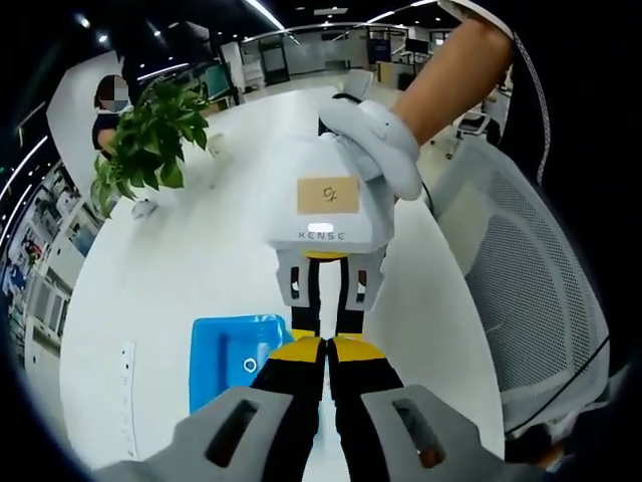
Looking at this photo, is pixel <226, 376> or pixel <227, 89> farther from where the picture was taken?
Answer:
pixel <227, 89>
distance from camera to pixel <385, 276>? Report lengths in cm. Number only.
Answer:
28.7
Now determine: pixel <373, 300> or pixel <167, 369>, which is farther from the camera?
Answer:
pixel <167, 369>
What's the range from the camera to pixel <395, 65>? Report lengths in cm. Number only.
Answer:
335.7
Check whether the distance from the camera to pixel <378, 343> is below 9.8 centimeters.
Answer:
No
